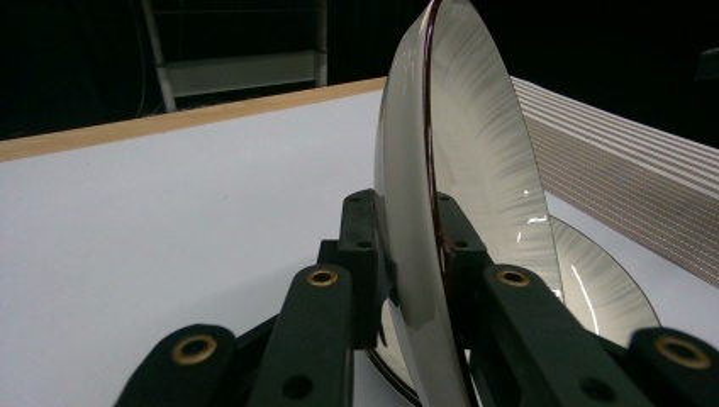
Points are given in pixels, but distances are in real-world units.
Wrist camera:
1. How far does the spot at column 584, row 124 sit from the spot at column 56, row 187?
62.8 cm.
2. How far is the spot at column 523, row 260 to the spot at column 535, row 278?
14.8 cm.
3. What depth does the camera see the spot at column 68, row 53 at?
131.8 cm.
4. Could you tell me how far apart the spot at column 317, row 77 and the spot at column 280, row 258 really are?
175.3 cm.
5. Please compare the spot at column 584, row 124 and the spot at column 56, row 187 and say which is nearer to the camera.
The spot at column 56, row 187.
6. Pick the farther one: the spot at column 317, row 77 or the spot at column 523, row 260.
The spot at column 317, row 77.
